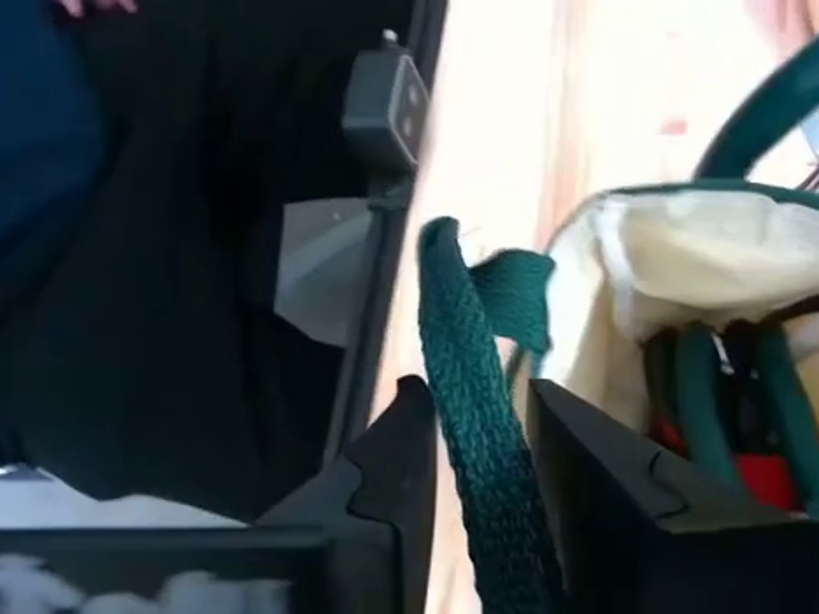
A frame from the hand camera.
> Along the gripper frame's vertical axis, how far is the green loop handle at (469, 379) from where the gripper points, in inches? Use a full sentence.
On the wrist cam picture, the green loop handle at (469, 379) is away from where the fingers aim, vertically, by 0.4 inches up.
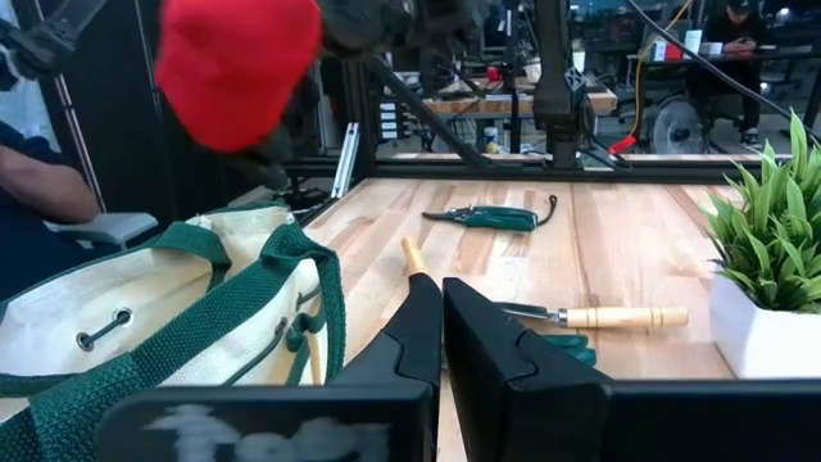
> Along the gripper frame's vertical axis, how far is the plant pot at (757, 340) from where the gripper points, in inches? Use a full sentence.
On the wrist cam picture, the plant pot at (757, 340) is away from where the fingers aim, vertically, by 4.2 inches down.
